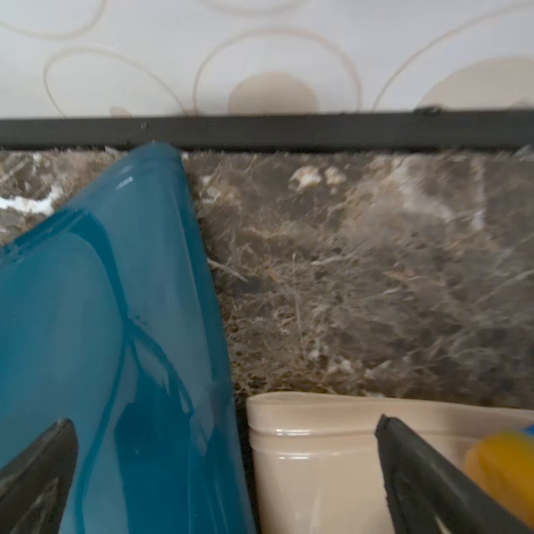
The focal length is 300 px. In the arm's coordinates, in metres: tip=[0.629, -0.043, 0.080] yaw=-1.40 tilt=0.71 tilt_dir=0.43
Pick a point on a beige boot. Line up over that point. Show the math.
Beige boot: pixel (310, 453)
Spot straight below the gripper: (244, 408)
Offset right in the image ≈ 0.027 m
Offset up in the image ≈ -0.013 m
Image right, in the arm's axes = (cos(yaw), sin(yaw)) = (cos(-1.40), sin(-1.40)) = (0.170, -0.985)
Image up, in the arm's axes = (-sin(yaw), cos(yaw)) = (0.985, 0.170)
Move = offset right × image right + offset up × image up = 0.027 × (0.170, -0.985) + (-0.013) × (0.985, 0.170) = (-0.008, -0.029) m
New position = tip + move = (0.629, -0.043) + (-0.008, -0.029) = (0.621, -0.072) m
Length of the move = √((-0.008)² + (-0.029)²) = 0.030 m
Already lined up (within 0.02 m)? 0.030 ≥ 0.02, so no
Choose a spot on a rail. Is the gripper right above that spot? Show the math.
Rail: pixel (310, 131)
Spot straight below the gripper: (244, 408)
Offset right in the image ≈ 0.039 m
Offset up in the image ≈ 0.142 m
Image right, in the arm's axes = (cos(yaw), sin(yaw)) = (cos(-1.40), sin(-1.40)) = (0.170, -0.985)
Image up, in the arm's axes = (-sin(yaw), cos(yaw)) = (0.985, 0.170)
Move = offset right × image right + offset up × image up = 0.039 × (0.170, -0.985) + 0.142 × (0.985, 0.170) = (0.146, -0.014) m
New position = tip + move = (0.629, -0.043) + (0.146, -0.014) = (0.775, -0.057) m
Length of the move = √(0.146² + (-0.014)²) = 0.147 m
Lined up (within 0.02 m)? 0.147 ≥ 0.02, so no
